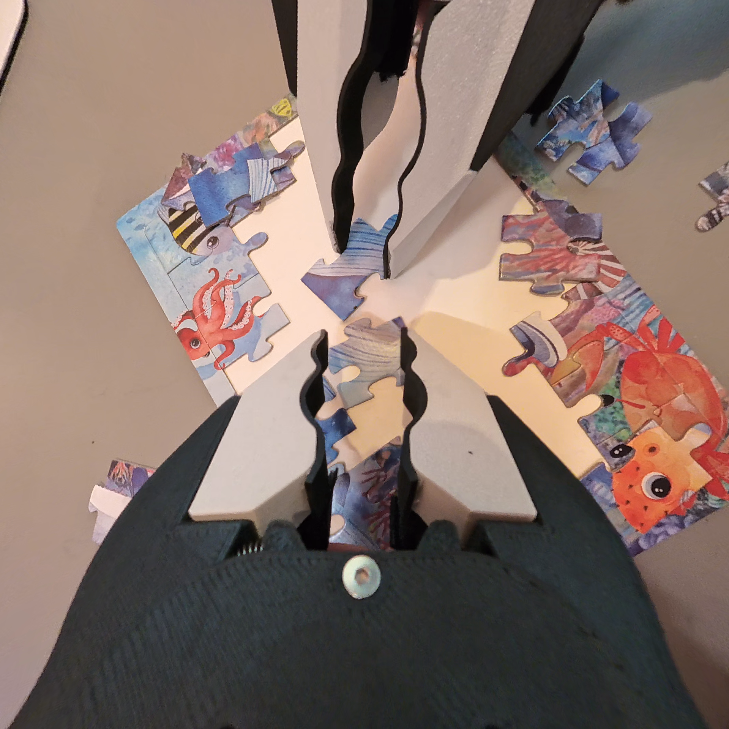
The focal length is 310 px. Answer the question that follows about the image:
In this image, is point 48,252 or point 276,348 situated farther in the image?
point 48,252

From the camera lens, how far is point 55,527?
0.583 ft

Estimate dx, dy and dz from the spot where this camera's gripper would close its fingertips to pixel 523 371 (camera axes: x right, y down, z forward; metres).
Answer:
(0.080, 0.019, 0.003)

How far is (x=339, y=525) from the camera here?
159 millimetres

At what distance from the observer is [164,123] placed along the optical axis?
191mm

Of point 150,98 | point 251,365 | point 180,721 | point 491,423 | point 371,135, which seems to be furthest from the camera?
point 150,98

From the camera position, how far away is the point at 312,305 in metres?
0.171

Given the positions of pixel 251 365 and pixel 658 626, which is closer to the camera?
pixel 658 626

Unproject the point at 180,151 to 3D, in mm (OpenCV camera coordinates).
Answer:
(-113, -131, 188)

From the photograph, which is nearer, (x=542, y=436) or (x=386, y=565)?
(x=386, y=565)

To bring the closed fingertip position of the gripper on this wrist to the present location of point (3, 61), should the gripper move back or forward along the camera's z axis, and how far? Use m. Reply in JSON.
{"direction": "forward", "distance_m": 0.053}

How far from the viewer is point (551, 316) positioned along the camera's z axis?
0.156m

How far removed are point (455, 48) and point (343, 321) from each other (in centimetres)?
11.1

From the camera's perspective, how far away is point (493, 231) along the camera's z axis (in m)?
0.162

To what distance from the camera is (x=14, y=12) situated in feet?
0.679

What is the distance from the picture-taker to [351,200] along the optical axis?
14.5 centimetres

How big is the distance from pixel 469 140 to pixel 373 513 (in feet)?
0.530

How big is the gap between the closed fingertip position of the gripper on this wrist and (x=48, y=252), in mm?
212

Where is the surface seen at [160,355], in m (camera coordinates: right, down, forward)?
(-0.119, -0.005, 0.179)

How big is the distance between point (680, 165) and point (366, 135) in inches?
6.16

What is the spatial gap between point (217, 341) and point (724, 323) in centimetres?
25.5

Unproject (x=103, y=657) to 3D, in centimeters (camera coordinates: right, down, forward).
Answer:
(-3.5, 4.0, 4.1)

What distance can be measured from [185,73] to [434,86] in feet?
0.634

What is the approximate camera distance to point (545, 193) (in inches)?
6.26

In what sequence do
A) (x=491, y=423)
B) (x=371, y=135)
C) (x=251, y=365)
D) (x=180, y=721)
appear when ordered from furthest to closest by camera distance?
(x=251, y=365) > (x=371, y=135) > (x=491, y=423) > (x=180, y=721)

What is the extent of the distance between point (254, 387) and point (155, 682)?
0.218 feet

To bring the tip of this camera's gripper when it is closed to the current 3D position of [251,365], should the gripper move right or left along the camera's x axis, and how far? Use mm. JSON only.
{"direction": "left", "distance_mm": 64}
